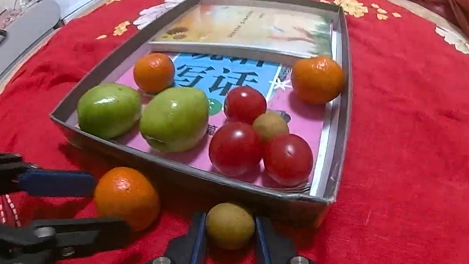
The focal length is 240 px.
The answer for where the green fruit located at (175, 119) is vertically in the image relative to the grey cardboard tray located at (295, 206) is up.
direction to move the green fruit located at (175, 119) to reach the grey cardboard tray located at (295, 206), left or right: right
